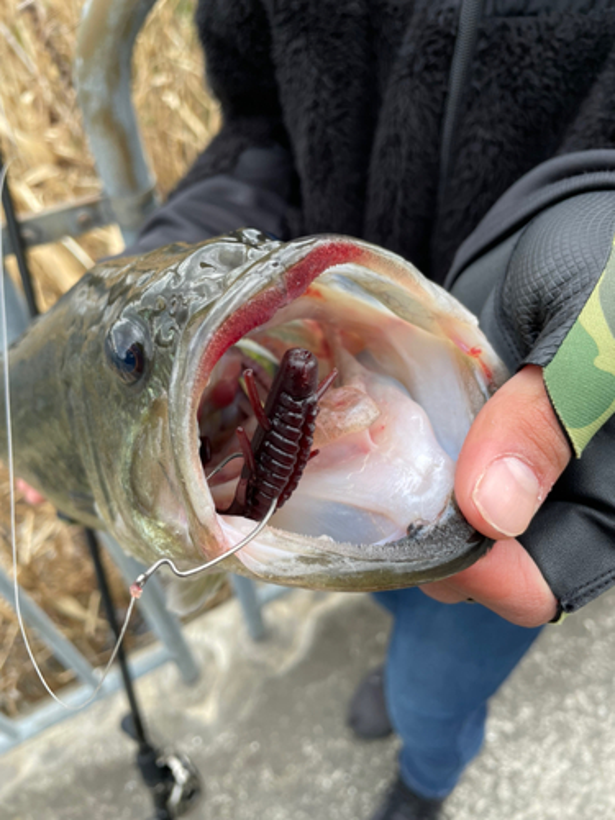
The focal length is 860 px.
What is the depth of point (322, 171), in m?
1.602
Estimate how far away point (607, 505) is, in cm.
108.7
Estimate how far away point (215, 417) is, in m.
1.188
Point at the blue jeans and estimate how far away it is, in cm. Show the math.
Position in the image: (445, 683)
Endpoints: (428, 796), (455, 604)
Span in pixels = √((455 − 428)² + (796 − 604)²) = 194 px
Physical span ≈ 38.0 cm
Distance = focal length × physical span ÷ span in pixels = 860 × 38.0 ÷ 194 = 168.5 cm
